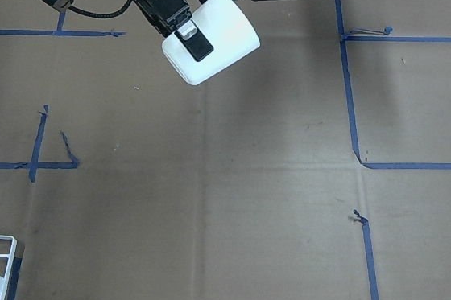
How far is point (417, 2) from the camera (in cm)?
103.5
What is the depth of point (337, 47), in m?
0.98
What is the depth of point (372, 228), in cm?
81.8
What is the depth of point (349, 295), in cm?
77.0
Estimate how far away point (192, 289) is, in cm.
76.4
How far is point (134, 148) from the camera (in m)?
0.86
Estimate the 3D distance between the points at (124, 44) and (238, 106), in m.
0.23
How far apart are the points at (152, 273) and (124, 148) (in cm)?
19.6
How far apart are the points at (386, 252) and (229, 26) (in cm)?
43.9
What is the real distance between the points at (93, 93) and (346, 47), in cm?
43.5
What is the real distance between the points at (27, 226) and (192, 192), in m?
0.24
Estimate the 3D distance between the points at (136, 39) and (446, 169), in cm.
54.9
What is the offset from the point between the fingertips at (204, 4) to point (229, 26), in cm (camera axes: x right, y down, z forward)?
2.9, 2.7, -3.4
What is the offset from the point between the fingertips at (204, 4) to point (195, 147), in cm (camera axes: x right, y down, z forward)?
-3.4, 18.5, 26.6
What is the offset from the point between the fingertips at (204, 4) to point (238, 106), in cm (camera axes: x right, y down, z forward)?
3.3, 12.3, 30.6
